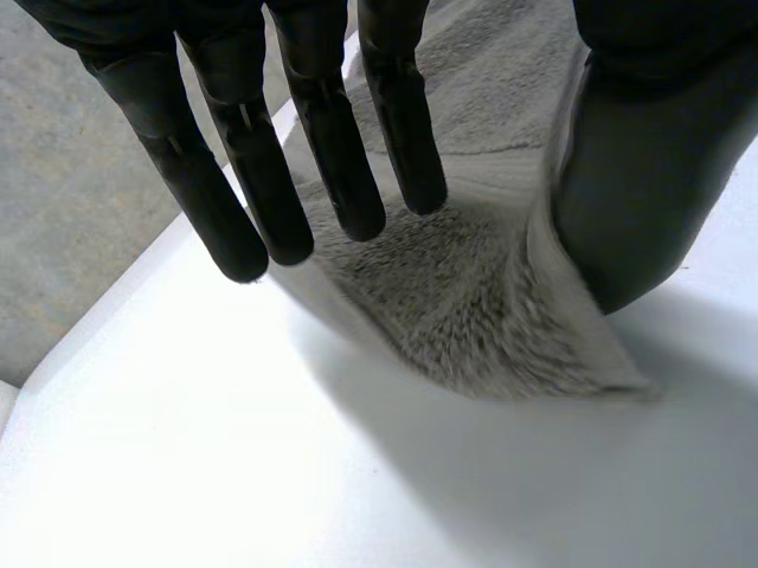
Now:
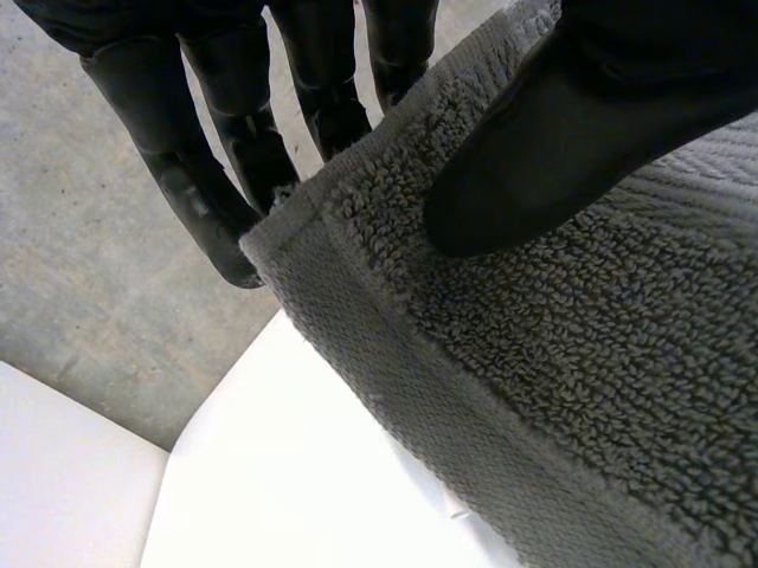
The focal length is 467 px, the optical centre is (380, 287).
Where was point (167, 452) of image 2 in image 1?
[18, 388]
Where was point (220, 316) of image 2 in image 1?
[70, 275]
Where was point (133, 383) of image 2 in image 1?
out of view
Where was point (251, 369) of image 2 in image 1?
[94, 319]
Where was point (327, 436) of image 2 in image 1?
[129, 356]
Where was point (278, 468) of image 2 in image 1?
[98, 380]
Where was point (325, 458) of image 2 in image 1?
[124, 369]
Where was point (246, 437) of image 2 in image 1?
[82, 366]
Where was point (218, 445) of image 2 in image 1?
[61, 375]
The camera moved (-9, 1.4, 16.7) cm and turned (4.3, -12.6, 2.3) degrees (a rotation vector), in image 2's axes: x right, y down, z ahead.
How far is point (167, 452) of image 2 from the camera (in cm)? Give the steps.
Same point in image 1: (18, 388)
Lens distortion: small
Without the rotation = (18, 388) rotated by (-4.3, 12.6, -2.3) degrees = (160, 421)
Parallax in y = 421 - 452 = -31 px
Pixels from centre = 421 - 287 = 134 px
Depth = (focal length * move down - pixels from centre * move ahead) / parallax = (467 * 1.4 - 134 * 16.7) / (-31) = (653.8 - 2237.8) / (-31) = -1584 / (-31) = 51.1 cm
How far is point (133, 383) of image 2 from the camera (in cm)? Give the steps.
Same point in image 1: out of view, so can't triangulate
Depth by eye: about 50.7 cm
